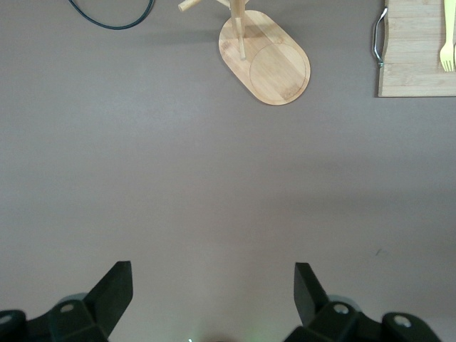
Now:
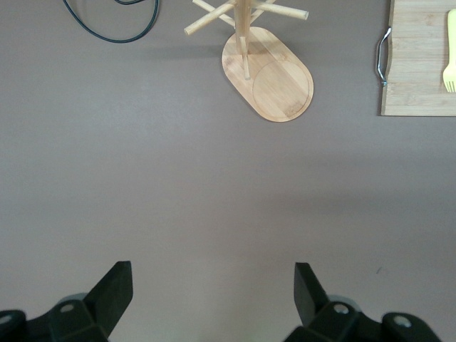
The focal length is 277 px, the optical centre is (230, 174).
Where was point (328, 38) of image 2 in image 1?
[324, 20]
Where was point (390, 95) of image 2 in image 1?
[387, 76]
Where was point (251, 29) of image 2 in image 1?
[246, 12]
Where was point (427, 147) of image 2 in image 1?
[424, 127]
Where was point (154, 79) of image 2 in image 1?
[152, 65]
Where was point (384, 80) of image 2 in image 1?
[381, 61]
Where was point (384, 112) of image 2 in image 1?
[381, 94]
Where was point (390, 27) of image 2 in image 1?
[386, 7]
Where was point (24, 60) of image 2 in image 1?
[24, 49]
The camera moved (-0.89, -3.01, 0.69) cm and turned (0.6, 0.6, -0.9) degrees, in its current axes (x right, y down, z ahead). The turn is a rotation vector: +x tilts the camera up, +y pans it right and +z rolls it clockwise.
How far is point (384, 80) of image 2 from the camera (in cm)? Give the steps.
In image 1: (381, 61)
Lens distortion: small
With the camera's turn undone = (381, 61) rotated by (-0.6, -0.6, 0.9) degrees = (378, 67)
Shift in y = 67 − 80 = -13 px
Pixels from centre = 67 − 174 = -107 px
Depth = (focal length × move down − pixels from centre × move ahead) ÷ shift = (277 × (-3.01) − (-107) × 0.69) ÷ (-13) = (-833.77 − (-73.83)) ÷ (-13) = -759.94 ÷ (-13) = 58.5 cm
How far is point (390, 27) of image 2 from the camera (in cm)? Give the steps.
In image 1: (386, 7)
Lens distortion: small
With the camera's turn undone = (386, 7) rotated by (-0.6, -0.6, 0.9) degrees = (384, 14)
Shift in y = 14 − 27 = -13 px
Pixels from centre = 14 − 174 = -160 px
Depth = (focal length × move down − pixels from centre × move ahead) ÷ shift = (277 × (-3.01) − (-160) × 0.69) ÷ (-13) = (-833.77 − (-110.4)) ÷ (-13) = -723.37 ÷ (-13) = 55.6 cm
